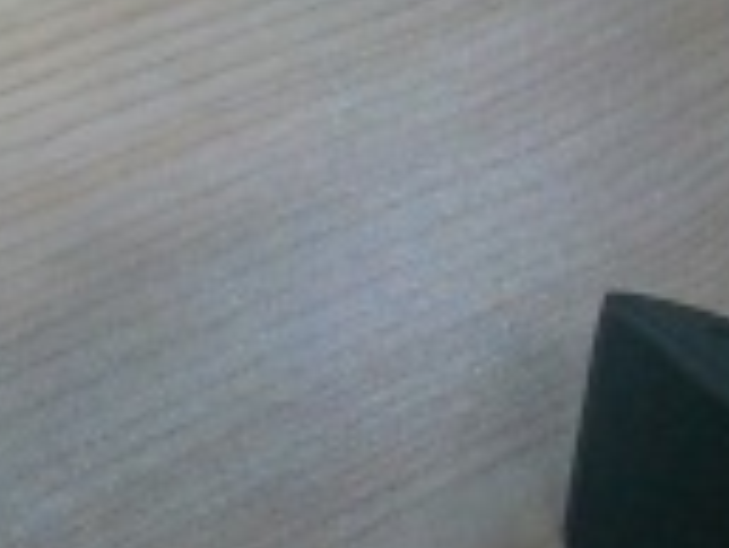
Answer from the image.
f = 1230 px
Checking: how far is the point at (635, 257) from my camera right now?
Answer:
About 134 mm
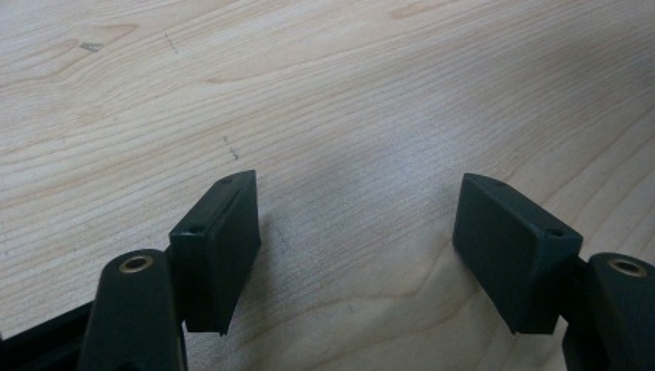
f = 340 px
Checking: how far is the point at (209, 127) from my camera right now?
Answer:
About 129 mm
